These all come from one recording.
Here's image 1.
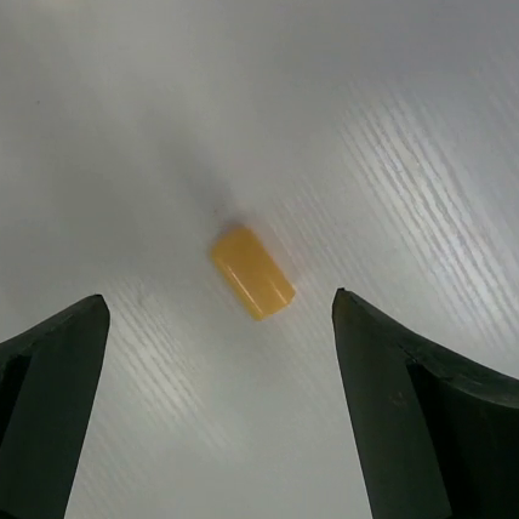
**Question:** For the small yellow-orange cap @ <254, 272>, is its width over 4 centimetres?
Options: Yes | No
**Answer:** No

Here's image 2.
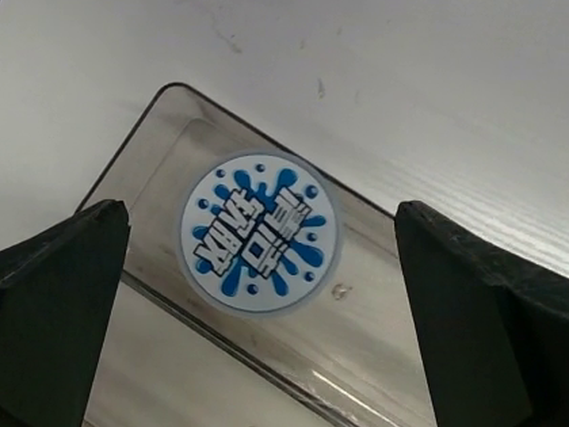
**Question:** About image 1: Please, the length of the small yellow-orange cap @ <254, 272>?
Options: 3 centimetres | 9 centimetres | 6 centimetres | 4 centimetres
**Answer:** 4 centimetres

